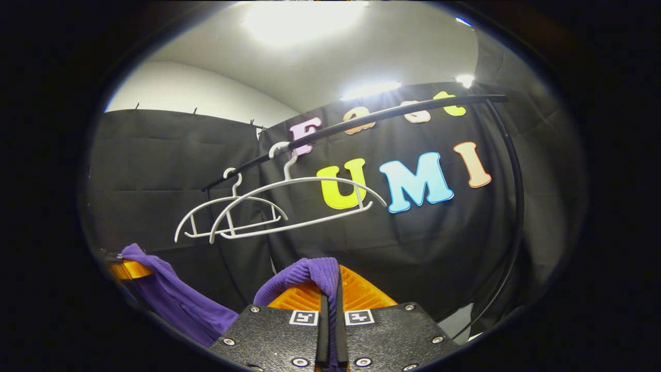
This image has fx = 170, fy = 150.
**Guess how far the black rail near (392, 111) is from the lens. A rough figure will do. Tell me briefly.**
226 mm from the camera.

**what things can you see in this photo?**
hangers, a rack, colorful letters, purple cloth, a gripper, black curtains, lights

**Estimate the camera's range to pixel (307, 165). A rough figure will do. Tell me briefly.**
It's 1107 mm away.

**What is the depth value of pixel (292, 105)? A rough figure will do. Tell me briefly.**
Somewhere near 2686 mm.

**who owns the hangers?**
can't tell from the photo

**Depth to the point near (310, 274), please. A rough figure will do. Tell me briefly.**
I'd say 100 mm.

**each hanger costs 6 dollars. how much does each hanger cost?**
each hanger costs 6 dollars.

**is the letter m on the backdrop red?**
no, the m is blue.

